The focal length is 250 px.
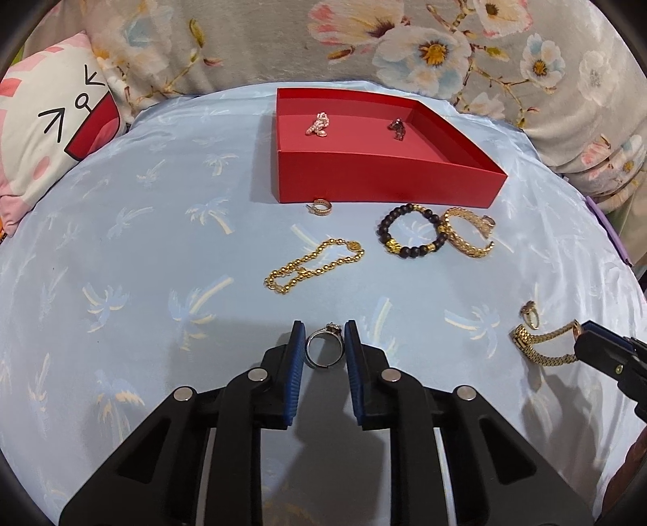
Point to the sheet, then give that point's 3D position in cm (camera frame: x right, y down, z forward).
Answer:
(121, 283), at (-14.3, 1.5, 13.3)

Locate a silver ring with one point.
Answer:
(324, 351)

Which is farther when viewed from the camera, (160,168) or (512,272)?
(160,168)

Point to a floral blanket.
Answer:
(404, 45)

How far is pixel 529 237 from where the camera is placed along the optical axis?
0.729ft

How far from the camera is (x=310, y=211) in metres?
0.198

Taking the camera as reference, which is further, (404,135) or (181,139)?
(404,135)

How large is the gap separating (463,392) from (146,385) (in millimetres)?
146

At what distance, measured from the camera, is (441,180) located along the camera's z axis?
0.659 ft

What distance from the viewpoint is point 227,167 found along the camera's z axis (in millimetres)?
235

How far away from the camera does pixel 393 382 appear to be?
2.82 inches

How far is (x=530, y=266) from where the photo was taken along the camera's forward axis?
18.9 cm

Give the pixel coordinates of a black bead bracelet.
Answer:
(411, 236)

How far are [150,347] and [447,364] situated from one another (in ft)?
0.567

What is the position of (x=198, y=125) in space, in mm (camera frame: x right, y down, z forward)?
(-193, -212, 305)

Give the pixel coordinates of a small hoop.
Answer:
(322, 206)

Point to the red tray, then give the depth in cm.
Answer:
(388, 176), 19.3 cm

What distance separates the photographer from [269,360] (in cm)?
9.0

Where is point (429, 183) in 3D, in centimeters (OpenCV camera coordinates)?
(9.5, -7.2, 20.3)

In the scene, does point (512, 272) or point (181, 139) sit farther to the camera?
point (181, 139)

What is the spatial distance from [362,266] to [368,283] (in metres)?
0.014

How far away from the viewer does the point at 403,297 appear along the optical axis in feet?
0.502
